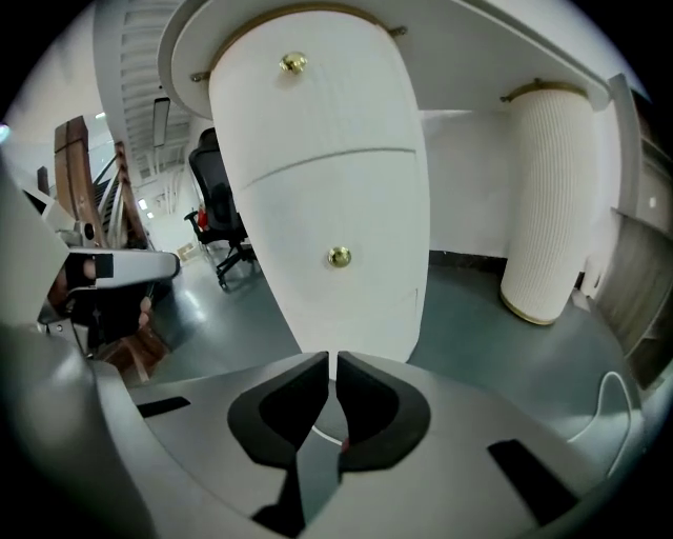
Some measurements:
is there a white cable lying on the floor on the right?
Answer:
yes, there's a white cable on the floor on the right.
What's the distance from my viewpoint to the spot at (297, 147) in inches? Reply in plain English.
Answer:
It's roughly 5.5 in from the lens.
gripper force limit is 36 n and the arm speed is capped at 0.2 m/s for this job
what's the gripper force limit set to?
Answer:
it's 36 n
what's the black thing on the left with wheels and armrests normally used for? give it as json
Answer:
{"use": "sitting on"}
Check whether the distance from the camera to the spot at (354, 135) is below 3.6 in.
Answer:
no
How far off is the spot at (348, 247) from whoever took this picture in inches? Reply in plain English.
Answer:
7.5 in from the camera.
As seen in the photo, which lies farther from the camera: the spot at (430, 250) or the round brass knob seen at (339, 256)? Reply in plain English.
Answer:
My answer is the spot at (430, 250).
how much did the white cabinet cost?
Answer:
i can't tell its price from a photo.
